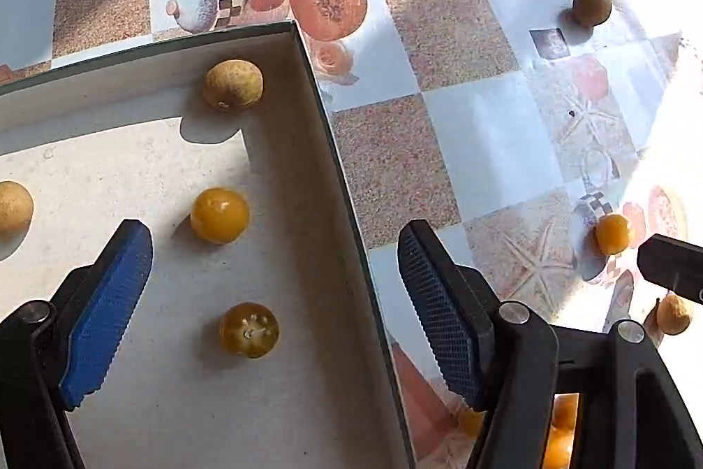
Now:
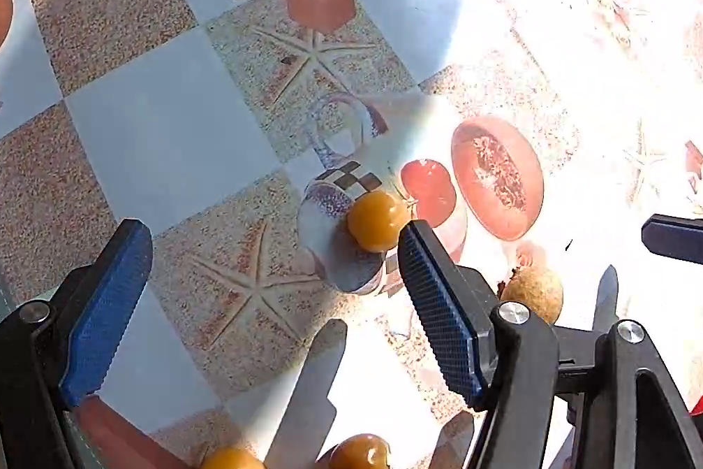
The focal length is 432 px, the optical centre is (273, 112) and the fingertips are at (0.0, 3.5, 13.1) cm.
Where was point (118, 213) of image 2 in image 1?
[457, 193]
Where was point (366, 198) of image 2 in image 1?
[608, 219]
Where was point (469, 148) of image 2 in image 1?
[656, 202]
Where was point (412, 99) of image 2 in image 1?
[633, 161]
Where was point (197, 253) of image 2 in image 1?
[508, 234]
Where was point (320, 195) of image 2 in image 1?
[582, 210]
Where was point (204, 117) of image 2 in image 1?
[523, 137]
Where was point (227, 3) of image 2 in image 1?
[537, 60]
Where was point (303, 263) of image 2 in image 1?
[566, 254]
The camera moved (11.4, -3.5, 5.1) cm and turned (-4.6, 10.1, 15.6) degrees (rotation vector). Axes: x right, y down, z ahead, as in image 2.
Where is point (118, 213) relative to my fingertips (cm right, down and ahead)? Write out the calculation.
In image 1: (457, 193)
Lens distortion: too large to triangulate
Estimated depth: about 14.9 cm
Right of the camera: about -5.7 cm
Down from the camera: about 3.7 cm
Offset = (right, down, depth) - fingertips = (-5.7, 3.7, 14.9) - (0.0, 3.5, 13.1) = (-5.7, 0.2, 1.8) cm
Between the fingers? no
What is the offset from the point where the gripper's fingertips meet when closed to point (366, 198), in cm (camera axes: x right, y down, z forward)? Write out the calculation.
In image 1: (608, 219)
Lens distortion: too large to triangulate
Estimated depth: about 14.2 cm
Right of the camera = (x - centre x) * depth / focal length = (366 - 273) * 14.2 / 432 = 3.1 cm
Down from the camera = (y - centre y) * depth / focal length = (198 - 112) * 14.2 / 432 = 2.8 cm
Offset = (right, down, depth) - fingertips = (3.1, 2.8, 14.2) - (0.0, 3.5, 13.1) = (3.1, -0.7, 1.1) cm
Between the fingers? maybe
